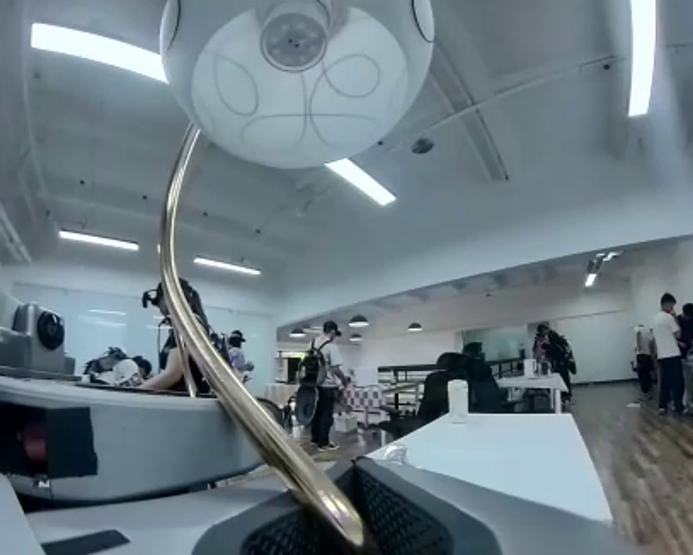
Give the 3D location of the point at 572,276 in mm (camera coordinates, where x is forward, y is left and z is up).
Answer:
(4720, -5113, 237)

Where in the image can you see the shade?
(297, 38)

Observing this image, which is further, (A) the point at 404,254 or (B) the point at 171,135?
(A) the point at 404,254

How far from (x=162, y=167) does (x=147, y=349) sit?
3290mm

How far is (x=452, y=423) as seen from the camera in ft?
3.048

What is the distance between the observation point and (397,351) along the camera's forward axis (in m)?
5.303

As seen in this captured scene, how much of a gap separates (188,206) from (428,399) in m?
4.425

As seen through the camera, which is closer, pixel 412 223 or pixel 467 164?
pixel 467 164

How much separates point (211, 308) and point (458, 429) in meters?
5.355

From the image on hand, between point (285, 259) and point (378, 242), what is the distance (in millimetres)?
2590

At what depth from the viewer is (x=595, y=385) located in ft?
12.899

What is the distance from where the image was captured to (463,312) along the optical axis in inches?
212.34

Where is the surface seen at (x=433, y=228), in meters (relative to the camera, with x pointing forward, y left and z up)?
(3.740, -1.276, 0.745)

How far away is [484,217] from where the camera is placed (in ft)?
10.607

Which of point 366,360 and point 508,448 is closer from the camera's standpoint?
point 508,448

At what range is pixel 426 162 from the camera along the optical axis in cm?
324.5

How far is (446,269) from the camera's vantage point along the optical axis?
3.449 metres

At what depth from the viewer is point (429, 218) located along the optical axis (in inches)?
149.63
